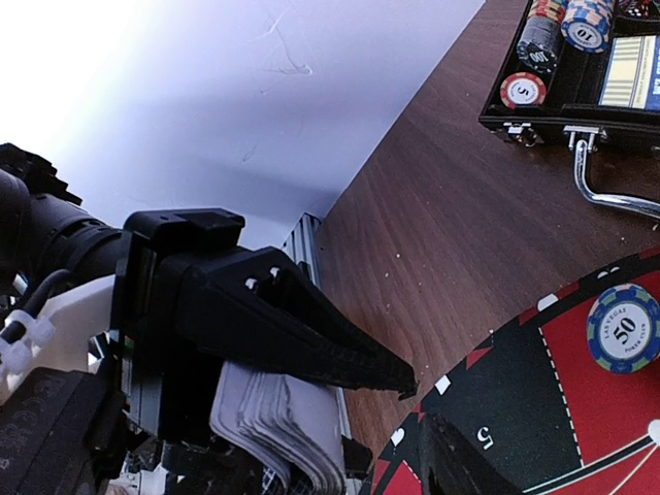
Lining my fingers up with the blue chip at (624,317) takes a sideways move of 0.13m to the right.
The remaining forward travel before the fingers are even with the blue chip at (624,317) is 0.04m.
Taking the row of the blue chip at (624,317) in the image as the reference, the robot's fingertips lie below it.
